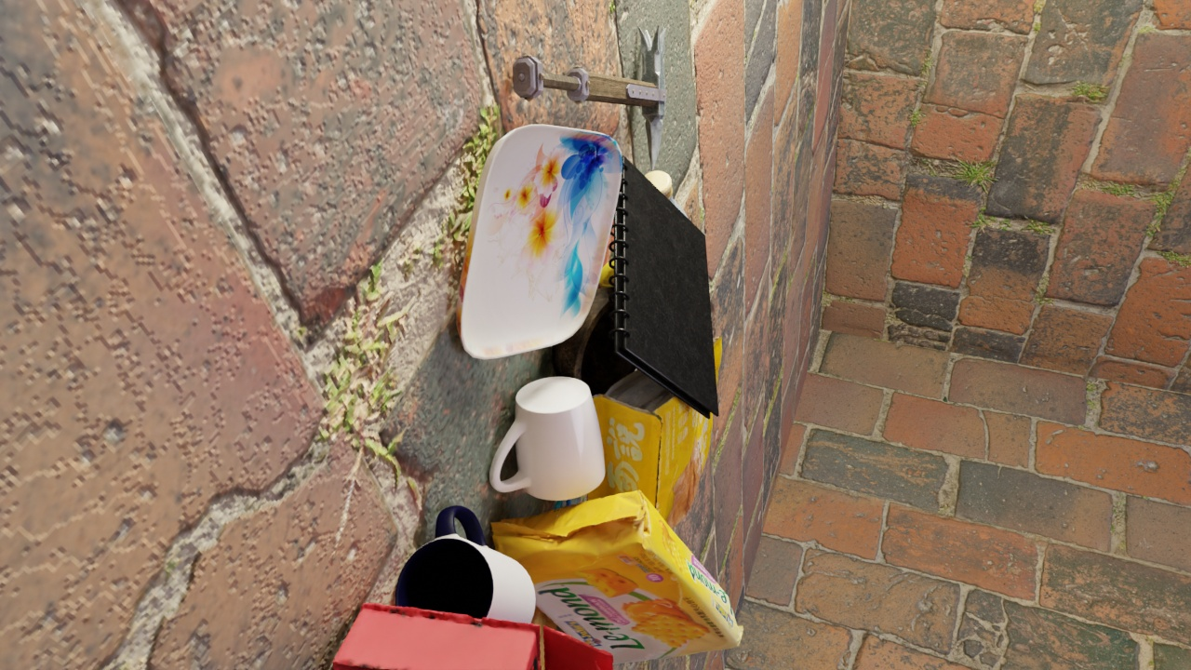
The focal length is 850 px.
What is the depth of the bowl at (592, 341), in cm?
84.6
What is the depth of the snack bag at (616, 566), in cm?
81.4
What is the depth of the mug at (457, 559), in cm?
67.2
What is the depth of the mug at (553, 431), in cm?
77.4
